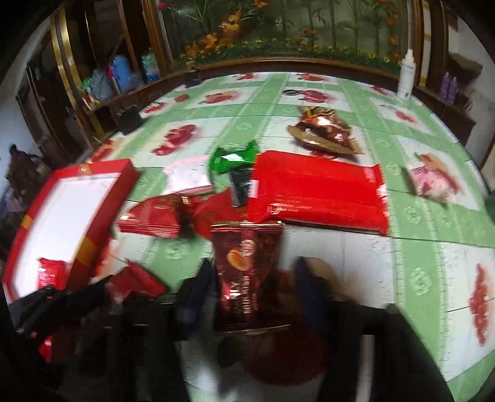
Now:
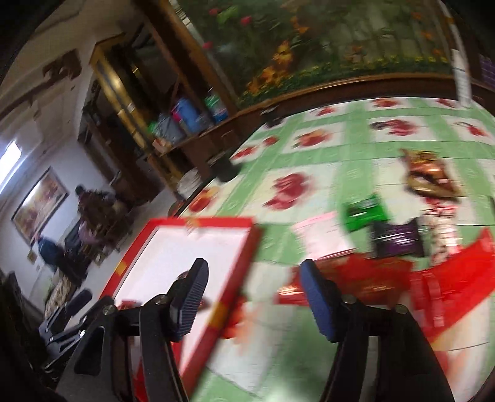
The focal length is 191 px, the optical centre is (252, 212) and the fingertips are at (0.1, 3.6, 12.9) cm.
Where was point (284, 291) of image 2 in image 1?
[122, 219]
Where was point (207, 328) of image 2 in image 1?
[74, 262]
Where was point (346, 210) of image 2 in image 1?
[218, 153]
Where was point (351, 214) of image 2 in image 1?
[220, 156]
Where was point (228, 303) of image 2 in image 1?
[94, 239]
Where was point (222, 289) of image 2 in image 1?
[88, 225]
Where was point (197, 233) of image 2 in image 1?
[89, 180]
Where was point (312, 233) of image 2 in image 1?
[174, 172]
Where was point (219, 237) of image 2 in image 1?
[104, 181]
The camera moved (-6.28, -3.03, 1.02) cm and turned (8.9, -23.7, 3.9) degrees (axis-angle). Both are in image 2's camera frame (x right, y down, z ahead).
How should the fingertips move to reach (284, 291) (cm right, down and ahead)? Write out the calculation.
Match in image 1: (122, 219)
Lens distortion: too large to triangulate
Depth ≈ 13.4 cm
Right of the camera ≈ 2.4 cm
Down from the camera ≈ 6.0 cm
Offset = (right, down, depth) - fingertips = (2.4, 6.0, 13.4) - (0.1, 3.6, 12.9) = (2.3, 2.4, 0.5) cm
Between the fingers? no
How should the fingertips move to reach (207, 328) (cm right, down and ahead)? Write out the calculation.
Match in image 1: (74, 262)
Lens distortion: noticeable, but triangulation still works here
Corrected for the turn = (74, 262) rotated by (-8.9, 23.7, -3.9) degrees = (184, 287)
Shift in y = 287 - 328 = -41 px
Pixels from centre = 287 - 212 = 75 px
Depth = (focal length * move down - pixels from centre * move ahead) / shift = (191 * (-3.03) - 75 * 1.02) / (-41) = (-578.73 - 76.5) / (-41) = -655.23 / (-41) = 16.0 cm
Right of the camera ≈ -4.5 cm
Down from the camera ≈ 11.4 cm
Offset = (right, down, depth) - fingertips = (-4.5, 11.4, 16.0) - (0.1, 3.6, 12.9) = (-4.6, 7.8, 3.1) cm
Between the fingers? no
